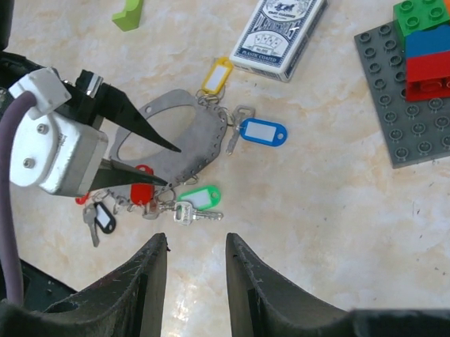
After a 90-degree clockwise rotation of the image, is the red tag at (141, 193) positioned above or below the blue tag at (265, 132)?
above
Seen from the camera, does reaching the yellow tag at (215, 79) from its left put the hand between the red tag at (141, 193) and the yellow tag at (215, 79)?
yes
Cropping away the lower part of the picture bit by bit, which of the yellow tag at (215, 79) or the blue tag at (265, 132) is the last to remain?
the yellow tag
